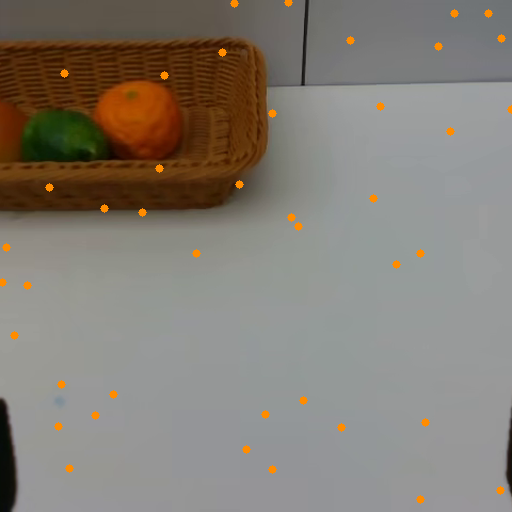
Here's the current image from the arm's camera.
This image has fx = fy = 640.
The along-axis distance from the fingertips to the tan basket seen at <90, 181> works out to 38.1 centimeters.
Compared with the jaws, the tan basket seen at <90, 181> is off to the left.
